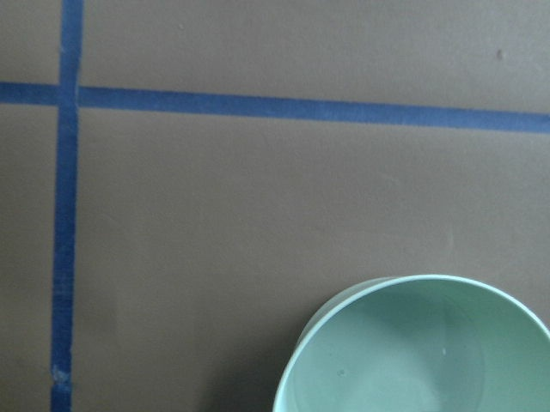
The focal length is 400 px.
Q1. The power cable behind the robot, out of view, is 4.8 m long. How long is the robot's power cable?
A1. 4.8 m

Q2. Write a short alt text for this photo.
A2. A round, open container sits on a flat surface marked with crossing strips of tape.

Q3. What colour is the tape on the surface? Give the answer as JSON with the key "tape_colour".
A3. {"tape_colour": "blue"}

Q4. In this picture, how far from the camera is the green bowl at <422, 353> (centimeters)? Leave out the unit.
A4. 19.7

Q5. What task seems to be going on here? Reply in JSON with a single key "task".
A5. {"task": "unclear; the camera is above a surface with a container on it, and no action is visible"}

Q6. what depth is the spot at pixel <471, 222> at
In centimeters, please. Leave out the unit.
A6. 20.0

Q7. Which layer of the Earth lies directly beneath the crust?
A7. The mantle

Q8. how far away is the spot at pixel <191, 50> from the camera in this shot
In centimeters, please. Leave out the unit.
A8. 18.9

